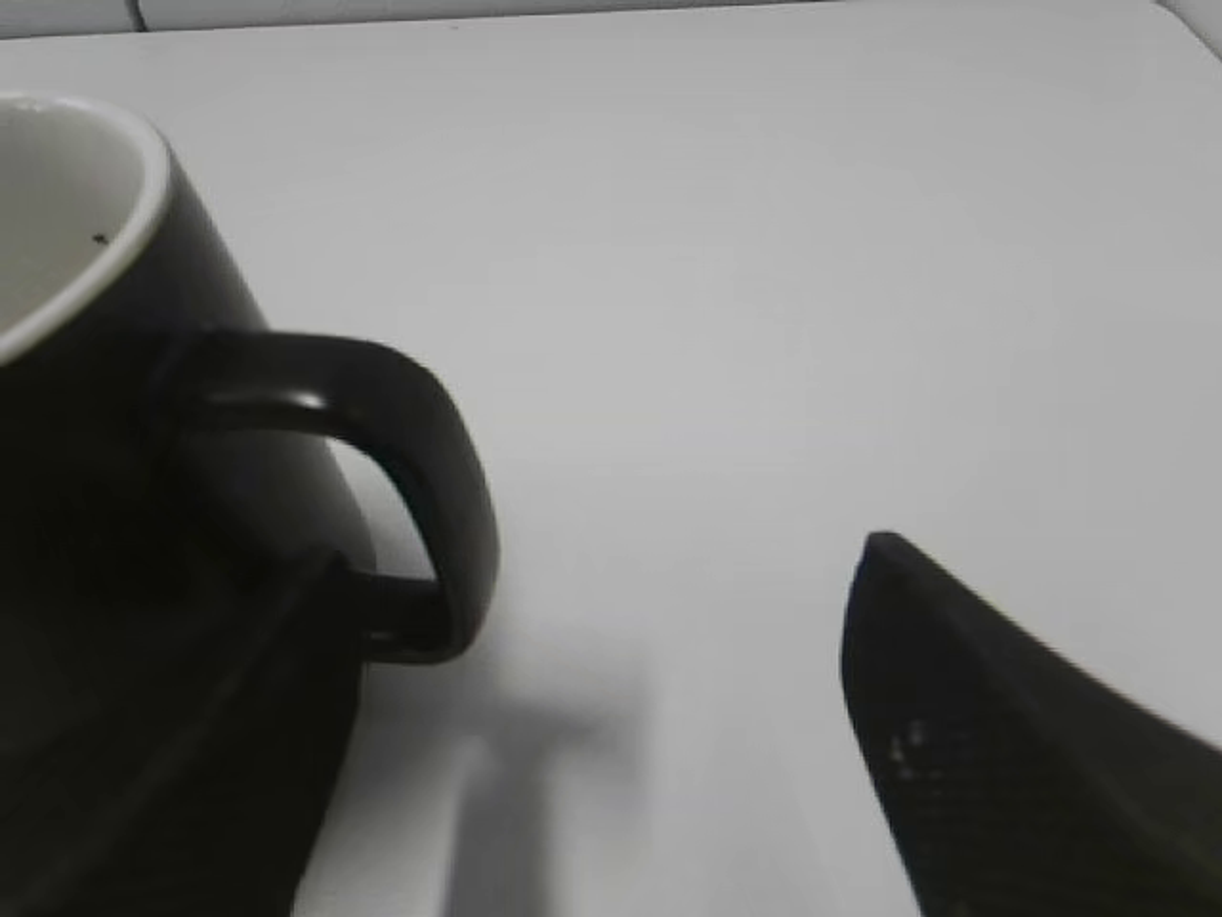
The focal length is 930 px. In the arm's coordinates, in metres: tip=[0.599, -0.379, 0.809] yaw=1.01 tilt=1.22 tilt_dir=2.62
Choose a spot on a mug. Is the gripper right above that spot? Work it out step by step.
Mug: pixel (96, 438)
Where the gripper would land: (629, 769)
Offset right in the image ~ -0.050 m
Offset up in the image ~ 0.002 m
Image right, in the arm's axes = (cos(yaw), sin(yaw)) = (cos(1.01), sin(1.01)) = (0.532, 0.847)
Image up, in the arm's axes = (-sin(yaw), cos(yaw)) = (-0.847, 0.532)
Move = offset right * image right + offset up * image up = -0.050 * (0.532, 0.847) + 0.002 * (-0.847, 0.532) = (-0.028, -0.041) m
Goal = tip + move = (0.599, -0.379) + (-0.028, -0.041) = (0.571, -0.420) m
Distance to move = sqrt((-0.028)**2 + (-0.041)**2) = 0.050 m
Lined up (within 0.02 m)? 0.050 >= 0.02, so no
